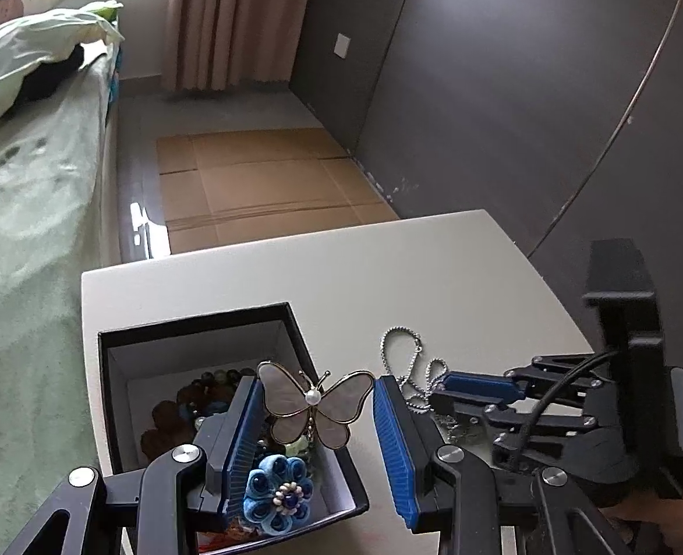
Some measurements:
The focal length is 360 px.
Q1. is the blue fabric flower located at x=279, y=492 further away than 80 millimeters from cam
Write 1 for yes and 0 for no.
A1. 1

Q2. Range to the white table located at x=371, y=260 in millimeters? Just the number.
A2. 311

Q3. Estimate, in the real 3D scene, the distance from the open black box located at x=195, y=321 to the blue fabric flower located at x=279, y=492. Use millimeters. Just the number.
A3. 92

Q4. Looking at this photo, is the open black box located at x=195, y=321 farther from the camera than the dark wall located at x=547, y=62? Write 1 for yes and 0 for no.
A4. 0

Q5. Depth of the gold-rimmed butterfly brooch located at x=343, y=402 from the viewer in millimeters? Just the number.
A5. 123

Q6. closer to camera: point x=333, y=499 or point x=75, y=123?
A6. point x=333, y=499

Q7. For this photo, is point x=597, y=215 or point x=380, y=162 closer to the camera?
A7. point x=597, y=215

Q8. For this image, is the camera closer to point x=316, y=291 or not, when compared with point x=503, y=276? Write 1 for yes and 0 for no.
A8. 1

